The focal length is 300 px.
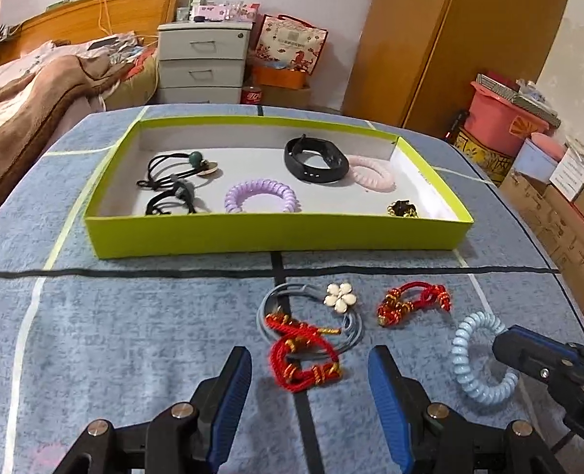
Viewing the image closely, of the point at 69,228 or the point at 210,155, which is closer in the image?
the point at 69,228

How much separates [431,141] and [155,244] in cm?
42.2

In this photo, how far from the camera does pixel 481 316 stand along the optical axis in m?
0.14

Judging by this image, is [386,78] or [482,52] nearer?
[482,52]

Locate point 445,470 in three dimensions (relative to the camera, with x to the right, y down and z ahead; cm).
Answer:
(3.5, 5.2, 4.5)

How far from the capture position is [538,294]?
0.21 metres

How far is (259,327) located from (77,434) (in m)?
0.11

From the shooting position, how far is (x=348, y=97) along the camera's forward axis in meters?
1.60

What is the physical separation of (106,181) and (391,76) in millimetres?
1248

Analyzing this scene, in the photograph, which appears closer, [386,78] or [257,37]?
[386,78]

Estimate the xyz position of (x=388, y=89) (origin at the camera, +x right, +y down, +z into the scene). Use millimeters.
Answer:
(398, -649, 1121)

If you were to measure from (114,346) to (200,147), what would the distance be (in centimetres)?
20.5

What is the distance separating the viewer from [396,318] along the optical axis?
0.16m

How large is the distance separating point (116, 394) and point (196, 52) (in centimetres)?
131.0

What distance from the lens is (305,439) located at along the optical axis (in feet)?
0.35

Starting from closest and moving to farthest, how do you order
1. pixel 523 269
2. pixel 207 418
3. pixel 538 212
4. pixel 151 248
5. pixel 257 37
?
1. pixel 207 418
2. pixel 151 248
3. pixel 523 269
4. pixel 538 212
5. pixel 257 37

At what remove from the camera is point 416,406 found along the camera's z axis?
0.07 m

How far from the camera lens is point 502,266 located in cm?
22.6

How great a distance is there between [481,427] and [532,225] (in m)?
0.73

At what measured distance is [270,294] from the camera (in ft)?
0.52

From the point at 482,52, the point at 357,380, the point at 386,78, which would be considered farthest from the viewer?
the point at 386,78

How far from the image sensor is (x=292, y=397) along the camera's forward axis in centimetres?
12.3

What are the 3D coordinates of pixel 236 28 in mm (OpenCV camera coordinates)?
(-237, -876, 998)
